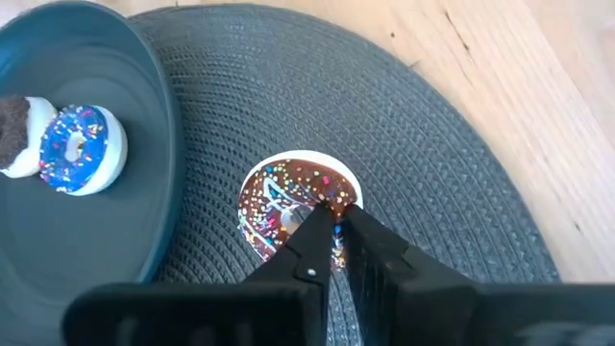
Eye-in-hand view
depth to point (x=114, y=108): 180 mm
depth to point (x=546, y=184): 115 mm
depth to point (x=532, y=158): 118 mm
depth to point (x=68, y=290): 173 mm
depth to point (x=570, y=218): 112 mm
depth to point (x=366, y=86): 141 mm
